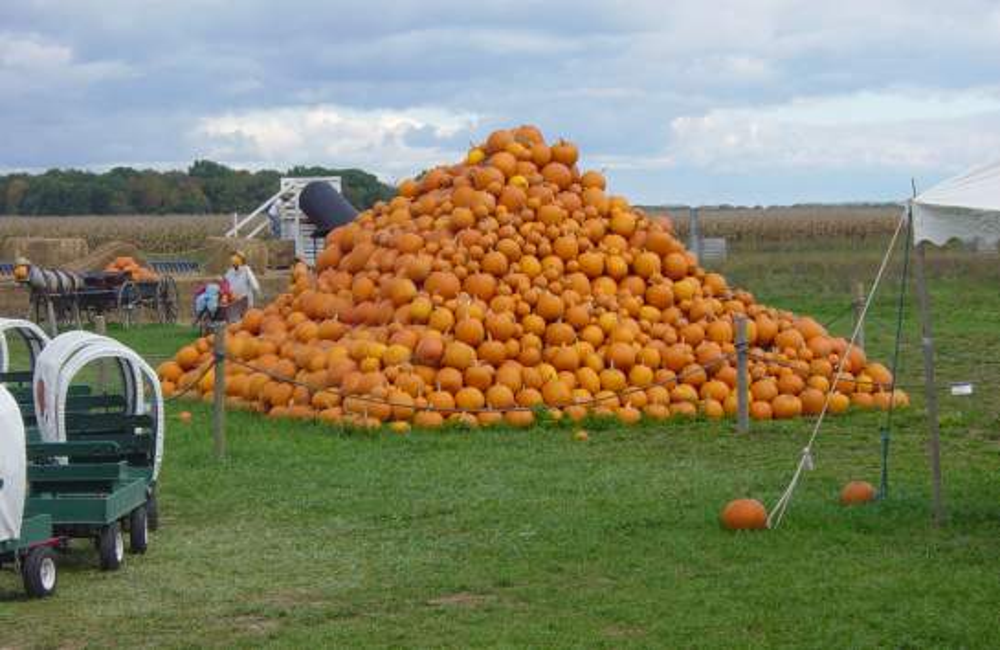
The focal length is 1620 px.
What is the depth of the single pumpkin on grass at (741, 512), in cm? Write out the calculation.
Endpoints: (720, 514), (767, 514)
Physical size ≈ 30.8 cm
Apparent size = 767 − 720 = 47 px
Distance from the camera = focal length × physical size / apparent size = 1620 × 30.8 / 47 = 1061.6 cm
